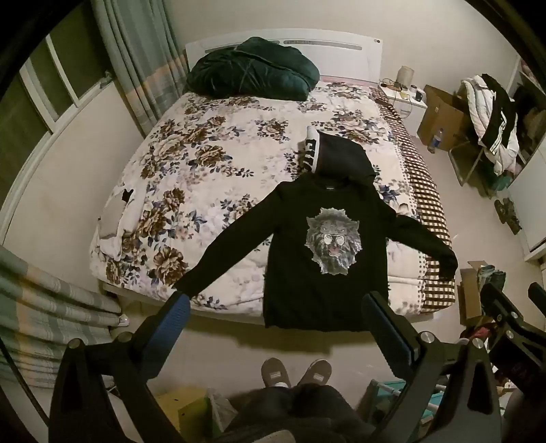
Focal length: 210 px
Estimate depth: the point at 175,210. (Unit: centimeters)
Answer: 80.8
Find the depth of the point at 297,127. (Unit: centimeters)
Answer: 101.6
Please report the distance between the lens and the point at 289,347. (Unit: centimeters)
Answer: 93.5
